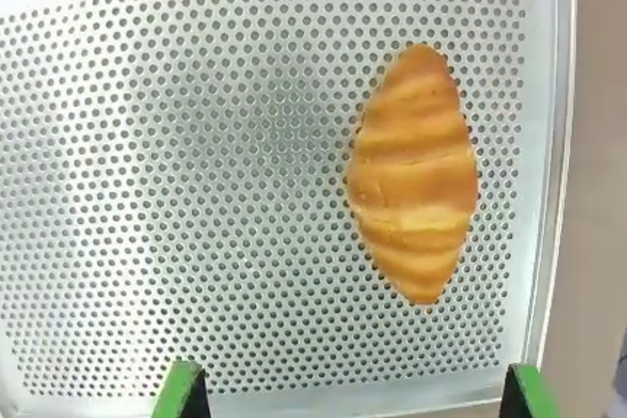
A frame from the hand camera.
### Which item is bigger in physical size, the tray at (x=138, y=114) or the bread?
tray

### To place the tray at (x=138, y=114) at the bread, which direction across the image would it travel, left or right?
right

